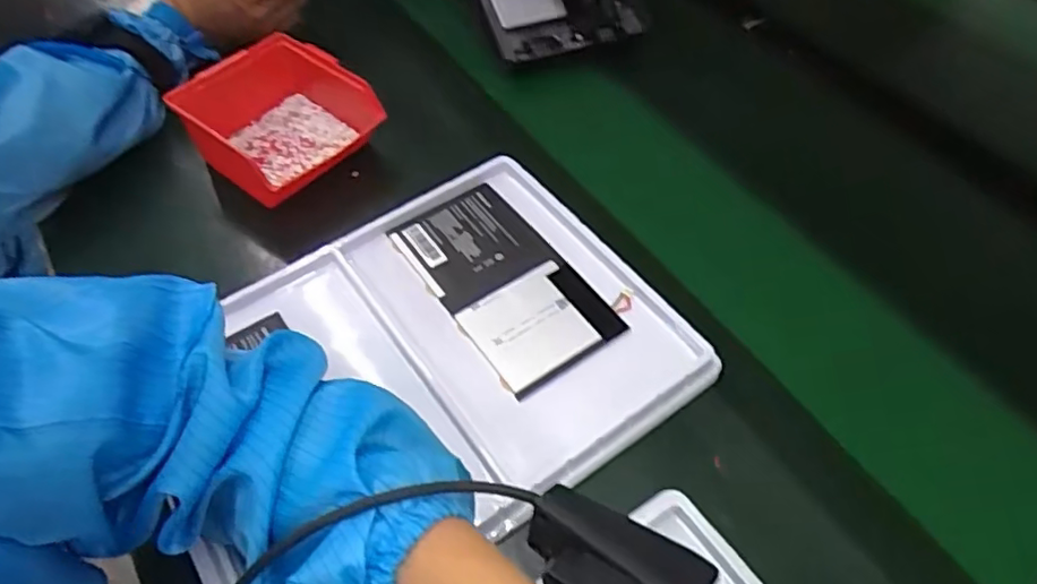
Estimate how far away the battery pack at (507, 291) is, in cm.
49.6
